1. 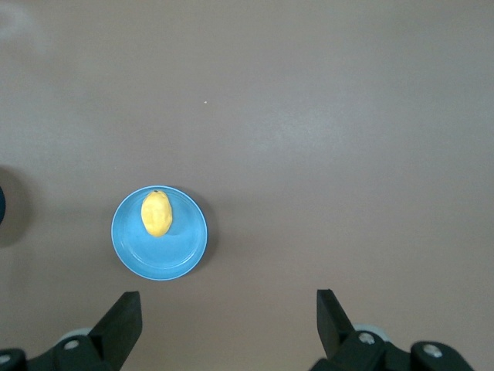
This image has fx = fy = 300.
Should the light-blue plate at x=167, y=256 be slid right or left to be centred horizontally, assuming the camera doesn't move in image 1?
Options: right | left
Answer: right
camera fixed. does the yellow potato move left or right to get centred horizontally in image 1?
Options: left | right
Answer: right
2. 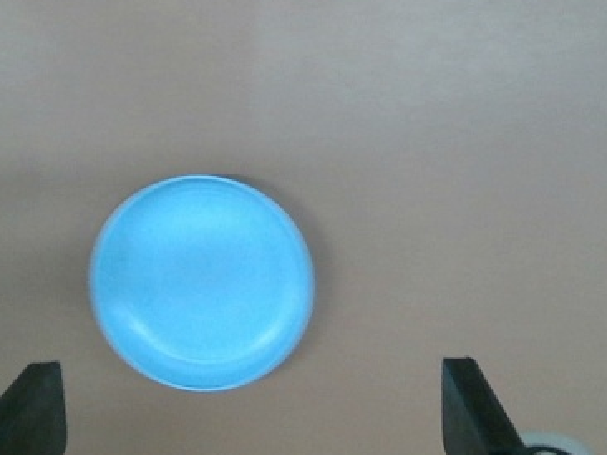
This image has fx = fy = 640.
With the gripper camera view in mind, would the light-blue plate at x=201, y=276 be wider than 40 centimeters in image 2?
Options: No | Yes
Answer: No
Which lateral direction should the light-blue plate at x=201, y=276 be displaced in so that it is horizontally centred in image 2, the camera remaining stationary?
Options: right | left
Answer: right
